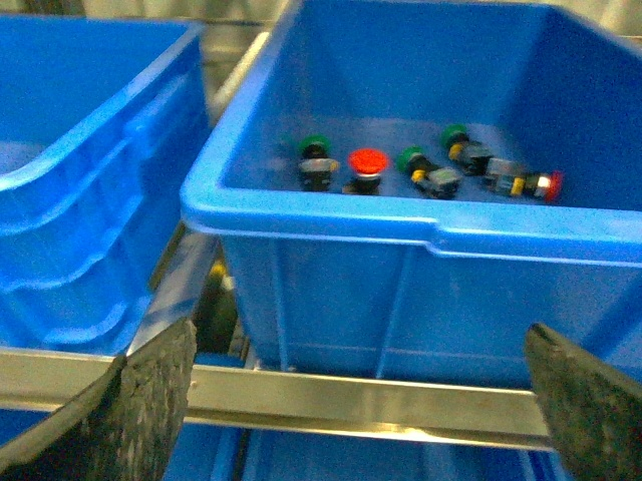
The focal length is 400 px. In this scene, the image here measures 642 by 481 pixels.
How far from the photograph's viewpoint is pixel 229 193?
187 mm

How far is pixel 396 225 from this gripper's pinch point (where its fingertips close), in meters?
0.09

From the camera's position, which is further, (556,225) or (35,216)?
(35,216)

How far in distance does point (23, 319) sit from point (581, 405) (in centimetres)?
31.0

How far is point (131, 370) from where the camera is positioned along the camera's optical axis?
0.256 feet

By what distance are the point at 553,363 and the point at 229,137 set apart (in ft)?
0.63

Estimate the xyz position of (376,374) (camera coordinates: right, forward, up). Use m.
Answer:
(0.039, 0.278, -0.090)

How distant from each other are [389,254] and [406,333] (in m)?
0.07

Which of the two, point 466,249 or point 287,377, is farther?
point 287,377

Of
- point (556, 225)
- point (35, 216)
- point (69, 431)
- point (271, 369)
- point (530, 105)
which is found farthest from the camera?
point (530, 105)

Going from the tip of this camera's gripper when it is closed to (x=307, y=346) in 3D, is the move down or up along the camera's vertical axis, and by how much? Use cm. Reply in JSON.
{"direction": "down", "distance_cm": 4.6}

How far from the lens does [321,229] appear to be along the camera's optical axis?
0.18 m

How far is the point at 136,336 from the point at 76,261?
0.241ft

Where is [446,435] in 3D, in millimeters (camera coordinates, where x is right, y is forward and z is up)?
(87, 274, -132)

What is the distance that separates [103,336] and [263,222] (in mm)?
187

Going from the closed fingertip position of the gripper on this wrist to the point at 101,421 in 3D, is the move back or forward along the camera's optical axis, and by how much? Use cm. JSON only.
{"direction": "back", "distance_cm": 3.6}

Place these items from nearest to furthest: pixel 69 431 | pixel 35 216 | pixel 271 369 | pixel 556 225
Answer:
pixel 69 431, pixel 556 225, pixel 35 216, pixel 271 369

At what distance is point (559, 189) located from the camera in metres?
0.44

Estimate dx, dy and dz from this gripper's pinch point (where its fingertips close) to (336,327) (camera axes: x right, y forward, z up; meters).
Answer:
(0.001, 0.148, -0.030)

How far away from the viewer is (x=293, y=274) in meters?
0.22

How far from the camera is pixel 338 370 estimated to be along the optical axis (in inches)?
11.23

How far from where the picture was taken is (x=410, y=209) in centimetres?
18.1

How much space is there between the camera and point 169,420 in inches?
3.43

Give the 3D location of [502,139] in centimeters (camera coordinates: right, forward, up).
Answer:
(26.6, 58.5, 15.4)

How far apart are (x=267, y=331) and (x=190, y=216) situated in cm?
10.7

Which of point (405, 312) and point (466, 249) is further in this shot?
point (405, 312)

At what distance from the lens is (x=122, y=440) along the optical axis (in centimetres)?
7.1
